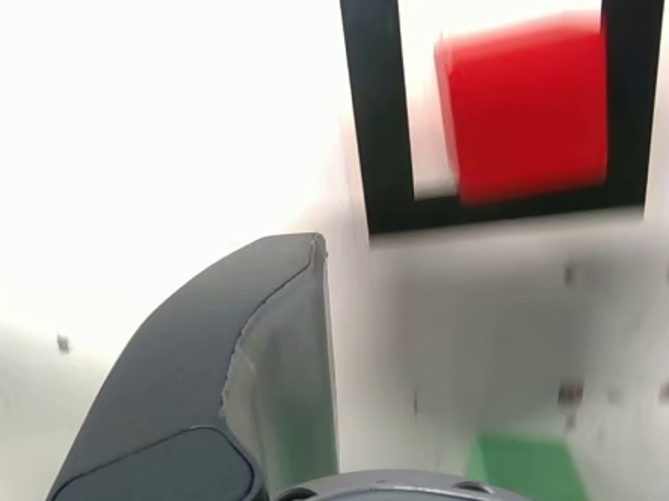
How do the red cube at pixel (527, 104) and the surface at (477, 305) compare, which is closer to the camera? the red cube at pixel (527, 104)
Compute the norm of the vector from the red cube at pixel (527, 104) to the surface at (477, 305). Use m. 0.090 m
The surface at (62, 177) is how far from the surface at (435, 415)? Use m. 0.179 m
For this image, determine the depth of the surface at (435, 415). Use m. 0.252 m
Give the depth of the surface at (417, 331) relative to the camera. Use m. 0.236 m
